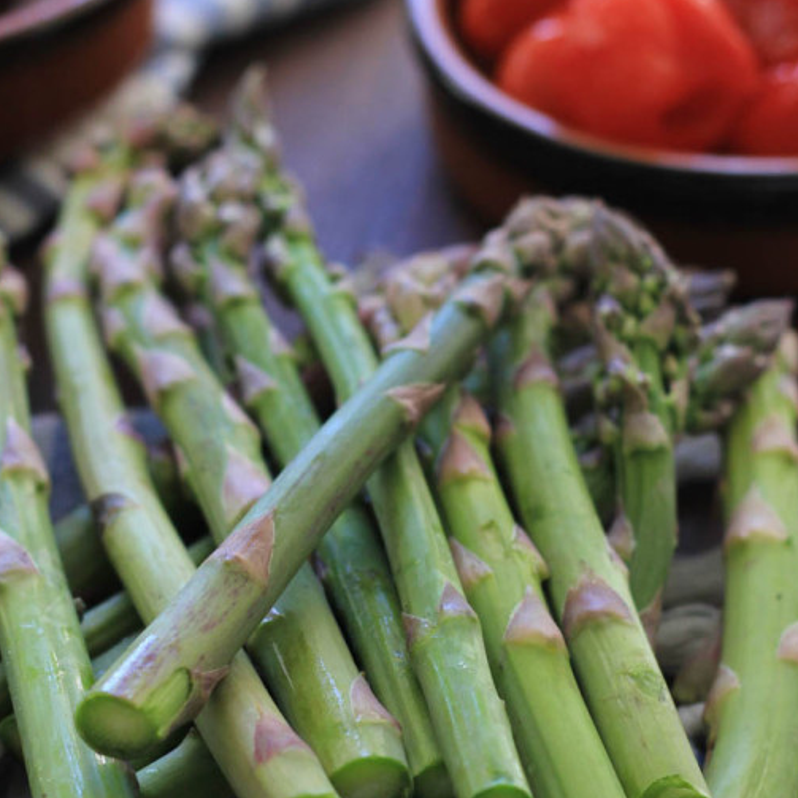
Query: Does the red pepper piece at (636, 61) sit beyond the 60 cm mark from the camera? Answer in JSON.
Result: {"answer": false}
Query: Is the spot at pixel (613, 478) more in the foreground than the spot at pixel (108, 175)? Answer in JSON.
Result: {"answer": true}
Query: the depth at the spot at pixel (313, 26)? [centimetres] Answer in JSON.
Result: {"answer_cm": 51.0}
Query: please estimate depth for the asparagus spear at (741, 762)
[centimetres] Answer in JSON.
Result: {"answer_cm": 31.5}
